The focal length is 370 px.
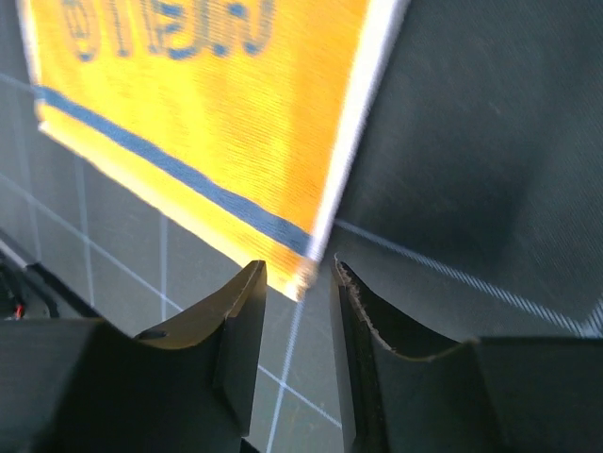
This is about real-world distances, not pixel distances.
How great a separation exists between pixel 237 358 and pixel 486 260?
91 millimetres

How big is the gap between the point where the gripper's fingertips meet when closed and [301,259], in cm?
2.1

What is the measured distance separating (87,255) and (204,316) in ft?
0.928

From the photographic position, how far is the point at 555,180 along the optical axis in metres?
0.110

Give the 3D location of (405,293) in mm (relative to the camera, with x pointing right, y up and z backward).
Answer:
(42, -27, -150)

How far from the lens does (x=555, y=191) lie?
111 mm

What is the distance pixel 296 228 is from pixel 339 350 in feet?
0.205

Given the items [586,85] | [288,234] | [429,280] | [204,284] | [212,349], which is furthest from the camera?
[204,284]

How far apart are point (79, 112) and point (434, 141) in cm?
23.0

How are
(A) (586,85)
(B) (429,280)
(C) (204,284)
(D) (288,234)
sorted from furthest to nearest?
(C) (204,284) > (D) (288,234) > (B) (429,280) > (A) (586,85)

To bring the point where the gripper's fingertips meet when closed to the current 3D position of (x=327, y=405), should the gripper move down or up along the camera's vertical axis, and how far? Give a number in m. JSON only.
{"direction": "down", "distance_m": 0.077}

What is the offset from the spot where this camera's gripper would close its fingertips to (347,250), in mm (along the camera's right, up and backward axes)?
(22, 7, -11)

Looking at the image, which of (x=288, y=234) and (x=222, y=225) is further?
(x=222, y=225)

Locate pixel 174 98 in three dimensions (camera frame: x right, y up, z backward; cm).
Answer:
(-6.4, 6.3, -18.2)

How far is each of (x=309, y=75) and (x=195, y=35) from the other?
0.063m

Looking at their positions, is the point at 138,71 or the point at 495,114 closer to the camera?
the point at 495,114

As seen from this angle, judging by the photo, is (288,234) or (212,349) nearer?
(212,349)

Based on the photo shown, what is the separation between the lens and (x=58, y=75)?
0.799 feet

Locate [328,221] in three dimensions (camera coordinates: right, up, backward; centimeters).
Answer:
(1.1, 0.2, -15.7)

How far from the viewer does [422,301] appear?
0.482 ft

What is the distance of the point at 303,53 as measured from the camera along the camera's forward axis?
136 millimetres

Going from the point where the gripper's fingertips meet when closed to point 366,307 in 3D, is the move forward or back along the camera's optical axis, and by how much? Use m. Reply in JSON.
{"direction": "back", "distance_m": 0.053}

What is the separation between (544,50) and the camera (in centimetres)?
10.4

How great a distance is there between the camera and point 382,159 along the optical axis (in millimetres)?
140

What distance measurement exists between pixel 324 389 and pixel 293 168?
0.117 meters

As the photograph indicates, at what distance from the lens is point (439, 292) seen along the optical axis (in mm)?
141

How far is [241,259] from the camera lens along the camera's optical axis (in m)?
0.197
